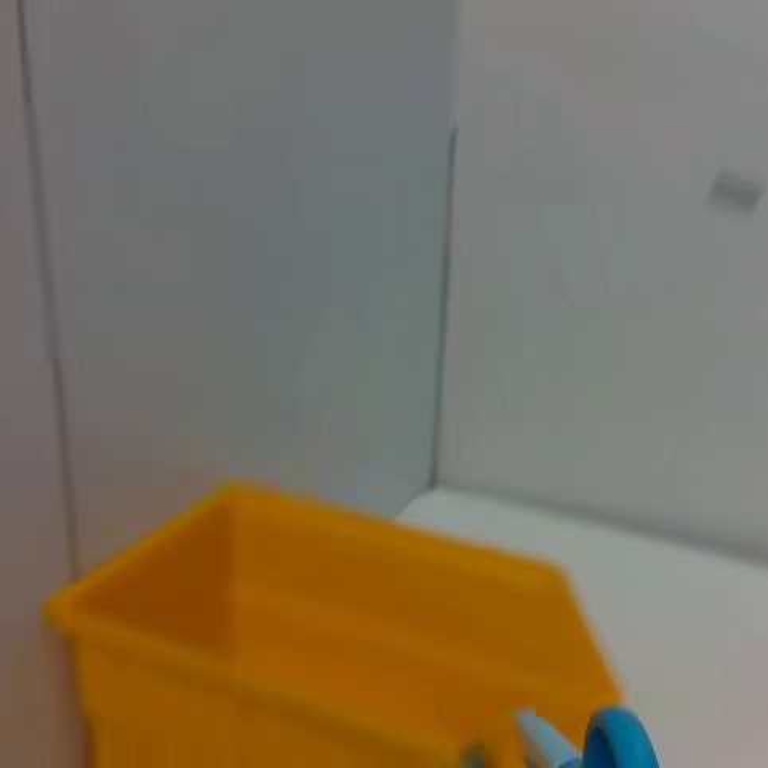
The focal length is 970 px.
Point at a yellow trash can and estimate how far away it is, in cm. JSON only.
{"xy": [319, 642], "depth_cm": 51.3}
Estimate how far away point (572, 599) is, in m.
0.449
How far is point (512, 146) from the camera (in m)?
0.688
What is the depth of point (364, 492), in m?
0.683
